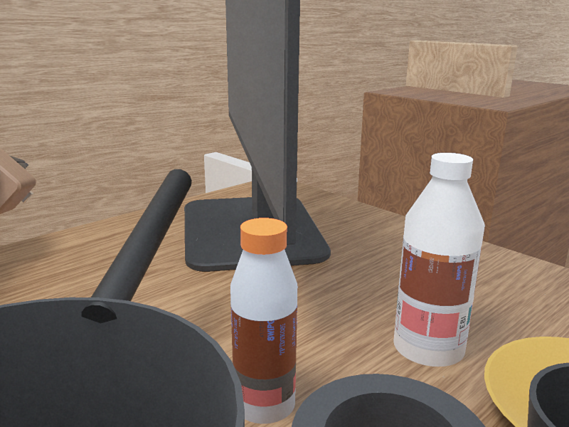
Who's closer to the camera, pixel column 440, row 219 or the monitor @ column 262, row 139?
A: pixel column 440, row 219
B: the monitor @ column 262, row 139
A
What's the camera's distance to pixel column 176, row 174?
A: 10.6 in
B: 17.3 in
B
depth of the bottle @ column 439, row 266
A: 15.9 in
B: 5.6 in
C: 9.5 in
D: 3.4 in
A
